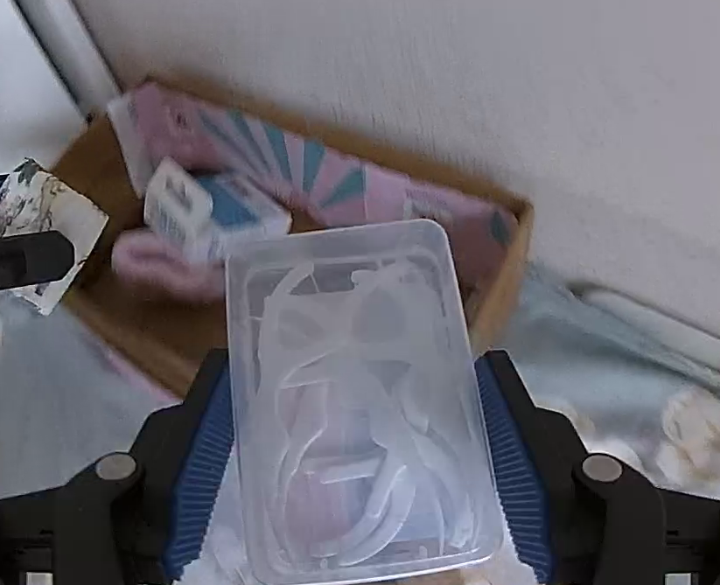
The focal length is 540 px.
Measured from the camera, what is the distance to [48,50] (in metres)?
0.383

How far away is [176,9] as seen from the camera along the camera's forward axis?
333 millimetres

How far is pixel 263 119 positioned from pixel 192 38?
0.091m

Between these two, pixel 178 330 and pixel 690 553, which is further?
pixel 178 330

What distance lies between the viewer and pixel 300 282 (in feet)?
0.458

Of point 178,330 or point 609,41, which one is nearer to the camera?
point 609,41

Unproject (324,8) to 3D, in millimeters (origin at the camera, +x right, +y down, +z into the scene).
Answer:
(-20, -157, 271)

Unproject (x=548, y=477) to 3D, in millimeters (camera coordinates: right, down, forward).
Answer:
(31, 32, 83)

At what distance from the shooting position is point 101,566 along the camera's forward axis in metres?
0.060

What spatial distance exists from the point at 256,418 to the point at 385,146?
231mm

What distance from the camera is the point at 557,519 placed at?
0.248 ft

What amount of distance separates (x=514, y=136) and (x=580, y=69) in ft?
0.202

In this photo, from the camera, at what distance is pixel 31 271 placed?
0.190 metres

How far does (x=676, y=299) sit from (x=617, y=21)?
0.556 ft

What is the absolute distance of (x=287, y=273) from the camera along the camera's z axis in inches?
5.54

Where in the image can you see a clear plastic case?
(364, 411)

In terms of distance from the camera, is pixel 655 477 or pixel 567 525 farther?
pixel 655 477

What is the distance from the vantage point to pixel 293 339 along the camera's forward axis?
134mm
